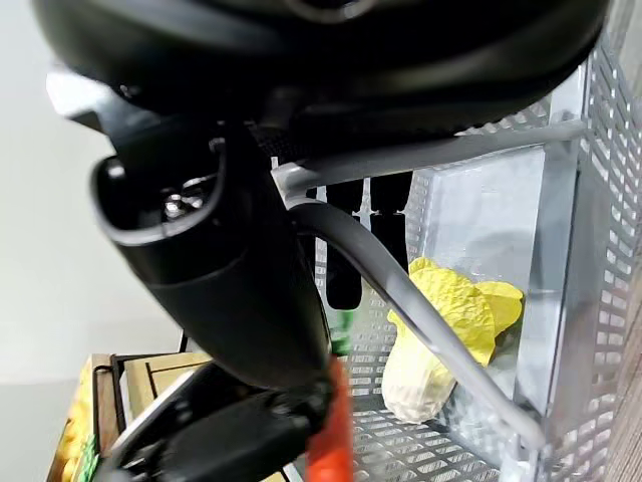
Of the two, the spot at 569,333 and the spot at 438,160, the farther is the spot at 569,333.
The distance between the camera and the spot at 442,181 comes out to 40.7 centimeters.
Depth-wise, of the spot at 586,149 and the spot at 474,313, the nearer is the spot at 586,149.
